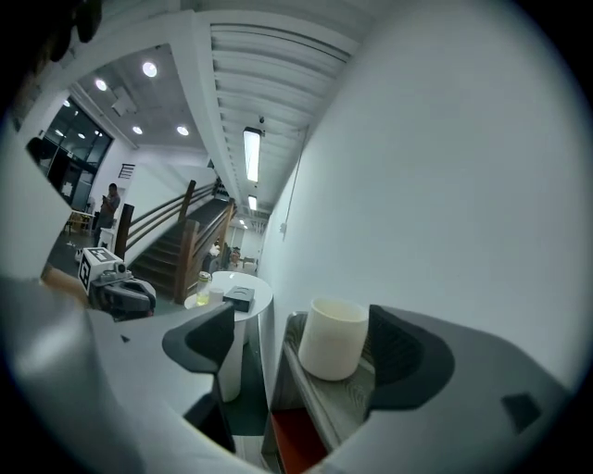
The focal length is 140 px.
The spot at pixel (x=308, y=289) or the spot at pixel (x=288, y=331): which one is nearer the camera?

It looks like the spot at pixel (x=288, y=331) is nearer.

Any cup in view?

yep

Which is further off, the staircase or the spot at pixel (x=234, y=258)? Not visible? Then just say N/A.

I'd go with the spot at pixel (x=234, y=258).

